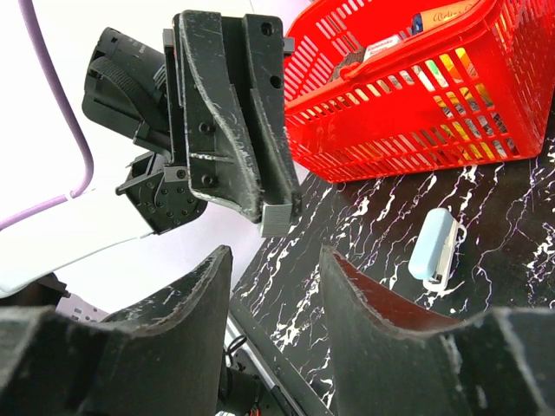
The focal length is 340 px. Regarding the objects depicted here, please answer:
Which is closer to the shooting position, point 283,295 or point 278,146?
point 278,146

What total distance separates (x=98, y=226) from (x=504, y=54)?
41.1 centimetres

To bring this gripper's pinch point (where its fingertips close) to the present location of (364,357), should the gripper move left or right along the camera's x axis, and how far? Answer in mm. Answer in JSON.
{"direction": "right", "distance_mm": 19}

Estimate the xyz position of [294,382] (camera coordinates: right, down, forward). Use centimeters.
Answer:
(2.1, 26.5, 52.4)

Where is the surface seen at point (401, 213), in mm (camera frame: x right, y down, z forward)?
(193, 3, 545)

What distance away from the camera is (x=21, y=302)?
0.358 m

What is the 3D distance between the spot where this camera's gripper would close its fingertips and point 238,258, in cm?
69.8

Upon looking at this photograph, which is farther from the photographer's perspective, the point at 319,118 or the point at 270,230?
the point at 319,118

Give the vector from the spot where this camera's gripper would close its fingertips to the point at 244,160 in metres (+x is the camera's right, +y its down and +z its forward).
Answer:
(-0.015, -0.042, 0.003)

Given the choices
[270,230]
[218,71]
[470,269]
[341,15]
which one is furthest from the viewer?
[341,15]

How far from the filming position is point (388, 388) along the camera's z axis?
0.201 feet

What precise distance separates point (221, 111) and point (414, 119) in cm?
34.2

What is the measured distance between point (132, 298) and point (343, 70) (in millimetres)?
647

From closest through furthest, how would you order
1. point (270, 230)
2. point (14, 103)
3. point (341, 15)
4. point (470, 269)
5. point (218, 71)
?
point (270, 230), point (218, 71), point (470, 269), point (14, 103), point (341, 15)

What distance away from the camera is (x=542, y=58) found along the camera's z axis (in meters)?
0.417

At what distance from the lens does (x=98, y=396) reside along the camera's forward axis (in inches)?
1.75

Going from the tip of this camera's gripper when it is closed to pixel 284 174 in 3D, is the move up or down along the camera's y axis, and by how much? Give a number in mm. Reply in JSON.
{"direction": "up", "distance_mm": 36}

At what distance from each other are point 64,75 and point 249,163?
2.014ft

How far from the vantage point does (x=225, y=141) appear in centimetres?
16.8

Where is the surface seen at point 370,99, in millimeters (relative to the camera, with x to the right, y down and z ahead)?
(112, -141, 424)

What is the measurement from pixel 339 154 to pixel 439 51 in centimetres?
27.7

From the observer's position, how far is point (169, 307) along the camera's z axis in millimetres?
83

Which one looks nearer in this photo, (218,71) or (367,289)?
(367,289)

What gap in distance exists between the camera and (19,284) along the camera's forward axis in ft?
1.060

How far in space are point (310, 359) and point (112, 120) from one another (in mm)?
435

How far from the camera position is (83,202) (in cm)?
30.0

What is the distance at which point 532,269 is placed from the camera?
1.193 ft
